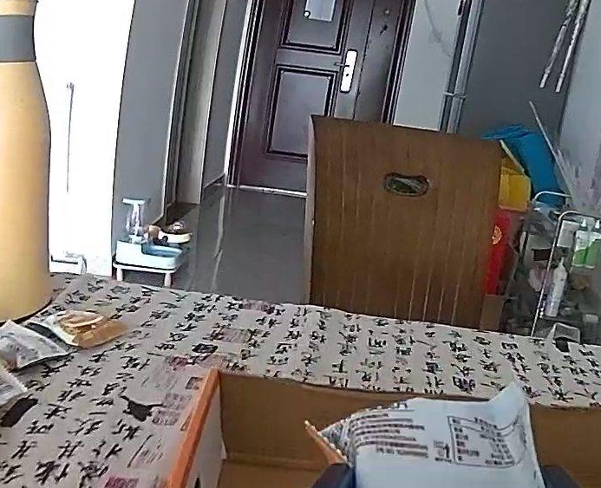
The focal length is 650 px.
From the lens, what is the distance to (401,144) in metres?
1.24

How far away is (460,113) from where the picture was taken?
3.01 m

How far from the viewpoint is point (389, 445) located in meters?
0.13

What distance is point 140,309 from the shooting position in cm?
67.8

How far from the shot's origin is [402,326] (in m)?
0.70

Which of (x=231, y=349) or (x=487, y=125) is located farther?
(x=487, y=125)

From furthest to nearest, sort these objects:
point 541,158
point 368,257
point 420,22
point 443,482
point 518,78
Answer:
point 420,22
point 518,78
point 541,158
point 368,257
point 443,482

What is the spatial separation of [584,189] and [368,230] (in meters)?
1.64

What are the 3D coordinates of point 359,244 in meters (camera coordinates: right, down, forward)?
(0.111, 0.000, 1.223)

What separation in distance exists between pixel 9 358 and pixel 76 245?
8.088ft

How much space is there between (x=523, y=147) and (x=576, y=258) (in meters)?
0.87

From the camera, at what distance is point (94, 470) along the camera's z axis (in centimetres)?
40.1

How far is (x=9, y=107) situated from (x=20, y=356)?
0.748ft

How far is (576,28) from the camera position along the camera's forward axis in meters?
2.82

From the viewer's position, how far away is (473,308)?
1.28 m

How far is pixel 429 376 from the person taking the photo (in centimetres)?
59.0

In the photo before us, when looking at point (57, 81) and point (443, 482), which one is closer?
point (443, 482)

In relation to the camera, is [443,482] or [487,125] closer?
[443,482]

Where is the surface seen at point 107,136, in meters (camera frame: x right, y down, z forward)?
(-0.853, -0.473, 2.721)

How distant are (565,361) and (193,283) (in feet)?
7.83

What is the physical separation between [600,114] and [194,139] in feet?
8.07

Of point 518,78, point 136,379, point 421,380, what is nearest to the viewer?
point 136,379

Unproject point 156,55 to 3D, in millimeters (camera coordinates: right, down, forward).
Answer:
(-730, -921, 3042)
